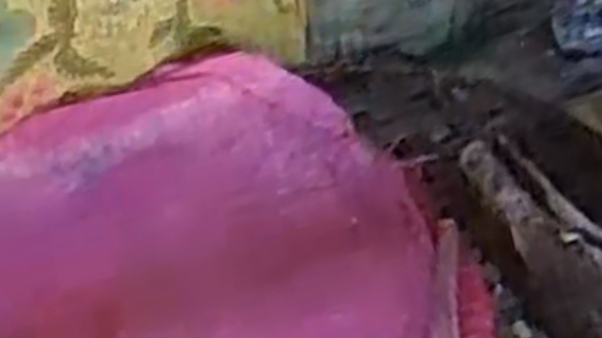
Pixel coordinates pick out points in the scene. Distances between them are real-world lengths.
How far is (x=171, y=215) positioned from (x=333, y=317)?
141 millimetres

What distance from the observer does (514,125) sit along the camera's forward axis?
3.121 feet

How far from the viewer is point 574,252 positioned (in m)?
0.755

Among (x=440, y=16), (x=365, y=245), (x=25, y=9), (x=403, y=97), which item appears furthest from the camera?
(x=440, y=16)

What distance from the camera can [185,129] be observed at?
86.8 cm

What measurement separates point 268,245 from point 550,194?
200 millimetres

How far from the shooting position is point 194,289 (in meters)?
0.765

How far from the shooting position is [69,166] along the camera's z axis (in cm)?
82.8

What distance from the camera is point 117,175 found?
0.832 m

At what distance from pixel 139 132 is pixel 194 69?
69mm

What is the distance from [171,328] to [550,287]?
25.4cm

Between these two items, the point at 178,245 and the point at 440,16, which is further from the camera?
the point at 440,16

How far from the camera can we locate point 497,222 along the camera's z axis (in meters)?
0.809

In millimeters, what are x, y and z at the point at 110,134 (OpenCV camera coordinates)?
(-146, -26, 850)

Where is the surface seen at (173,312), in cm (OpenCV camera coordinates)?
(-8.6, 9.6, 74.6)

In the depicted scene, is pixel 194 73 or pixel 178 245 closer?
pixel 178 245

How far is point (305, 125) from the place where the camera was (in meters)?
0.887

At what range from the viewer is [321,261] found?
80.5cm

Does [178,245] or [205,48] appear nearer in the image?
[178,245]

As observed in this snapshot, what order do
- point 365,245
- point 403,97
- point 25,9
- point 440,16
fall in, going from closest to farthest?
point 25,9 < point 365,245 < point 403,97 < point 440,16

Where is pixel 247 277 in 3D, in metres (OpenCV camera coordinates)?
(-0.038, 0.076, 0.784)

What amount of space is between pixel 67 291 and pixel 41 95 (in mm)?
151

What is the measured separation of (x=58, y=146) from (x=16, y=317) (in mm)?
142
